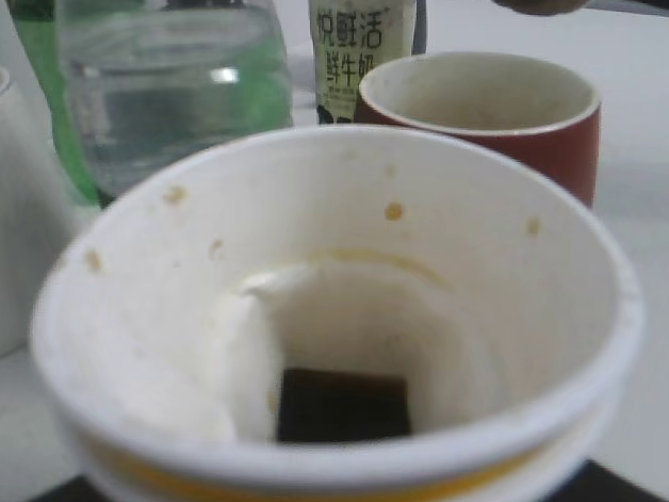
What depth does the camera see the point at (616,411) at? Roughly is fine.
0.16 meters

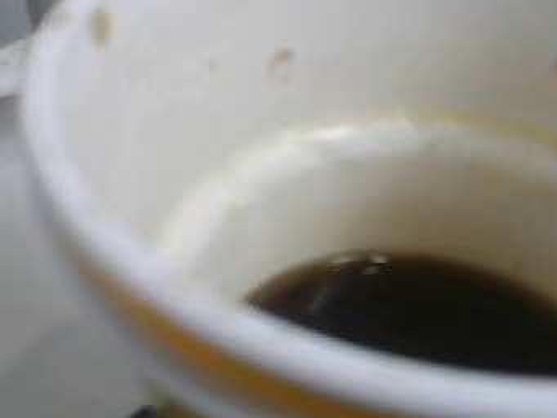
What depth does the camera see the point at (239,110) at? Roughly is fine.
0.10 meters

